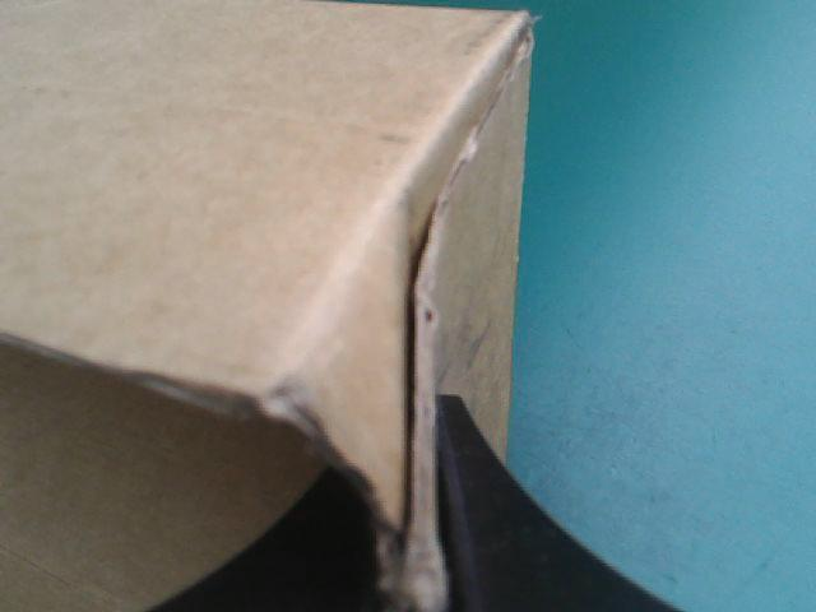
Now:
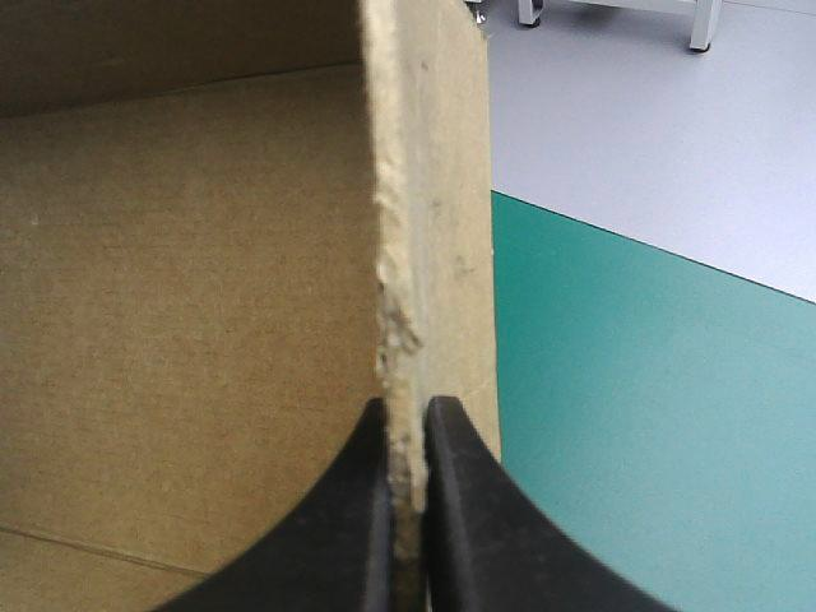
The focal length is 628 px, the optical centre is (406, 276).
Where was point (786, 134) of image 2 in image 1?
out of view
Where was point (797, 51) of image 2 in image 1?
out of view
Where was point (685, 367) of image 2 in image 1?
[768, 45]
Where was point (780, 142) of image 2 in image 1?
out of view
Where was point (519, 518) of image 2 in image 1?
on the gripper
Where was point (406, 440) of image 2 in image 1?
moved
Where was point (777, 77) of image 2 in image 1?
out of view
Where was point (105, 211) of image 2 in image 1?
out of view
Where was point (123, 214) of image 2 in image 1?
out of view
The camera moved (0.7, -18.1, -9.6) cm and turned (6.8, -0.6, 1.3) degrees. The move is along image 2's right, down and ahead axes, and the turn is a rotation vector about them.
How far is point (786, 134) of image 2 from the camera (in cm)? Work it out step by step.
Same point in image 1: out of view, so can't triangulate
Depth: about 189.5 cm
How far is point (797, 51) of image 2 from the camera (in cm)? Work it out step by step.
Same point in image 1: out of view, so can't triangulate
Depth: about 211.9 cm
